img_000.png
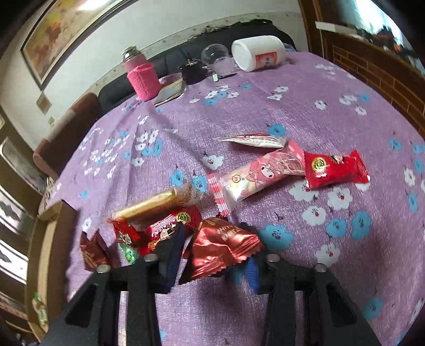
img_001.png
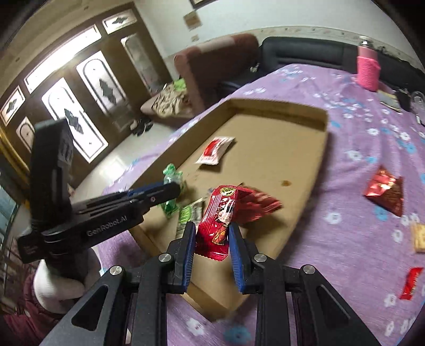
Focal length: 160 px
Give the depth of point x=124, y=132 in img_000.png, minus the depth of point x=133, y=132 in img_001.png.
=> -229.6 cm
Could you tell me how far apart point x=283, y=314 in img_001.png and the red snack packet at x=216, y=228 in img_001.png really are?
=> 7.9 cm
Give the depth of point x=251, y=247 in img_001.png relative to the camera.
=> 9.0 cm
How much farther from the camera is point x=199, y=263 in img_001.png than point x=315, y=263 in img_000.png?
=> 6.6 cm
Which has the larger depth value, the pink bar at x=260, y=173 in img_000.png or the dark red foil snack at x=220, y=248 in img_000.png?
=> the pink bar
